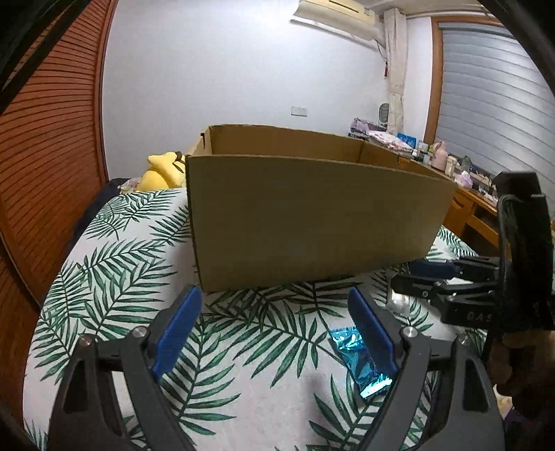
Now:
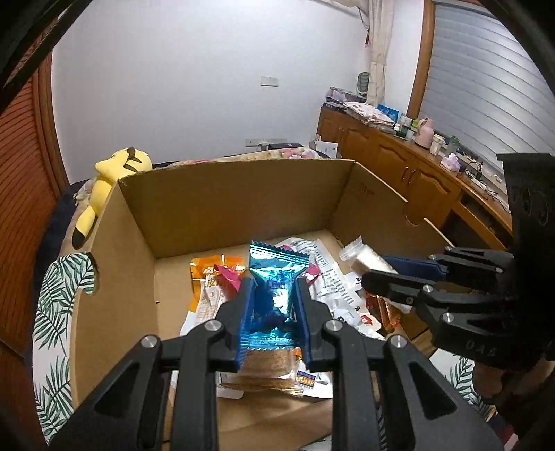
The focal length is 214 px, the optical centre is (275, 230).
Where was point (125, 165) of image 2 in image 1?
[173, 163]
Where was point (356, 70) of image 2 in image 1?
[377, 101]
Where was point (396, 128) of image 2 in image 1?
[414, 154]
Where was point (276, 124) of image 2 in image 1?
hidden
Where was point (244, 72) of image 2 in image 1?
[277, 101]
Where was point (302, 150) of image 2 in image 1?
hidden
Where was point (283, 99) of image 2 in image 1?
[312, 128]
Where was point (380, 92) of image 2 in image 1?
[398, 121]
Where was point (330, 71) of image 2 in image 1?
[354, 103]
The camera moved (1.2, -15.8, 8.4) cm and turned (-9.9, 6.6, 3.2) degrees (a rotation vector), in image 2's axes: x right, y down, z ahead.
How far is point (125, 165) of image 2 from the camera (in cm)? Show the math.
Match in image 1: (173, 163)
Lens distortion: too large to triangulate
Depth by eye ≈ 67.0 cm
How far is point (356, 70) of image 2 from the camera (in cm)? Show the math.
Match in image 1: (377, 101)
Lens distortion: too large to triangulate
Depth by eye ≈ 169.1 cm
